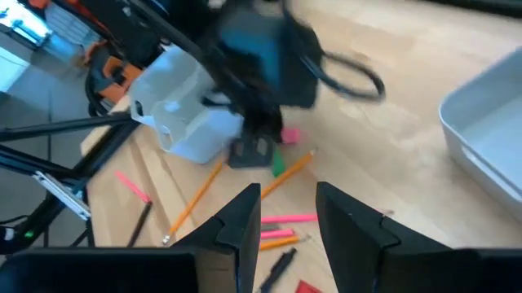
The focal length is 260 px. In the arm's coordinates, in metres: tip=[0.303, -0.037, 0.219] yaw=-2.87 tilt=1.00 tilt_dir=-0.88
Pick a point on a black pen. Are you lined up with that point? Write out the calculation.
Black pen: at (281, 264)
Going straight down, the gripper lands at: (387, 256)
Error right in the image ~ -0.121 m
Error up in the image ~ -0.002 m
Image right, in the arm's axes = (cos(yaw), sin(yaw)) = (cos(-2.87), sin(-2.87)) = (-0.963, -0.268)
Image up, in the arm's axes = (-sin(yaw), cos(yaw)) = (0.268, -0.963)
Move = error right * image right + error up * image up = -0.121 * (-0.963, -0.268) + (-0.002) * (0.268, -0.963) = (0.116, 0.034) m
Target = tip + move = (0.303, -0.037) + (0.116, 0.034) = (0.419, -0.003) m
Length of the move = sqrt(0.116**2 + 0.034**2) = 0.121 m
Lined up (within 0.02 m)? 0.121 >= 0.02, so no
